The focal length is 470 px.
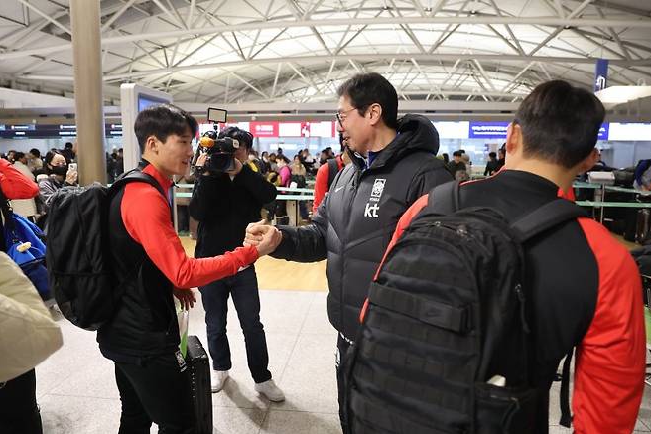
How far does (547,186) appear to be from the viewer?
3.24 ft

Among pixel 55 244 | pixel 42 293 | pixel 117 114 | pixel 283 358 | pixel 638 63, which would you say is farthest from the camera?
pixel 638 63

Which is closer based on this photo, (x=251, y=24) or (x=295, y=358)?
(x=295, y=358)

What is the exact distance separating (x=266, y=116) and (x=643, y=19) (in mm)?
10269

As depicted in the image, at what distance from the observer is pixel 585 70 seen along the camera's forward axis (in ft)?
69.2

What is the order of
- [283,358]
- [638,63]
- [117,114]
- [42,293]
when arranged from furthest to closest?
1. [638,63]
2. [117,114]
3. [283,358]
4. [42,293]

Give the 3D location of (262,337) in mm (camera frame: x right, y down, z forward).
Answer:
(-397, 756, 2964)

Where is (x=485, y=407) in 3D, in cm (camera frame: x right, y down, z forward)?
(29, 34, 85)

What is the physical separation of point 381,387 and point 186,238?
8.09 metres

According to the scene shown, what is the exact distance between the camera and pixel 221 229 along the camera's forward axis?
2853 millimetres

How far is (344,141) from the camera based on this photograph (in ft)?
6.34

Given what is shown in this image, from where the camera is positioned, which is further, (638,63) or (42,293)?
(638,63)

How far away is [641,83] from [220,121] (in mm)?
11068

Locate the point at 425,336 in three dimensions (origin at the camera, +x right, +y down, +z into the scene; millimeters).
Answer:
(188, 225, 888)

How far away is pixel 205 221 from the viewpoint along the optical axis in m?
2.85

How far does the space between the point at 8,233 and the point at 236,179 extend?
136 cm

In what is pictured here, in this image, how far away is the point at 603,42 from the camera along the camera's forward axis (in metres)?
15.7

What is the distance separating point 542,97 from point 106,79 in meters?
19.7

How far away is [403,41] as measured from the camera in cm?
2037

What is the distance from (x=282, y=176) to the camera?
33.4 ft

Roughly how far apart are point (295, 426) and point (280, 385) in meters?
0.48

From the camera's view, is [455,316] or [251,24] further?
[251,24]

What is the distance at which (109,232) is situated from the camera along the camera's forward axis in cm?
170
